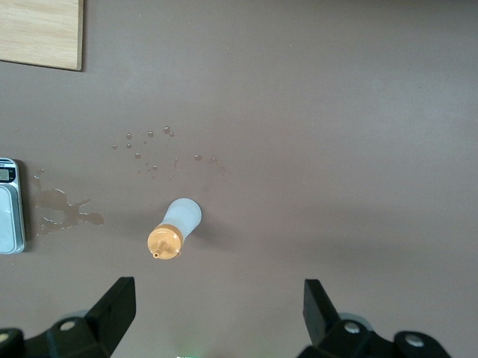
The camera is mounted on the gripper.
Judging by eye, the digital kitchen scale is 58.7 centimetres from the camera.
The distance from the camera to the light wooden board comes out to 53.7 centimetres.
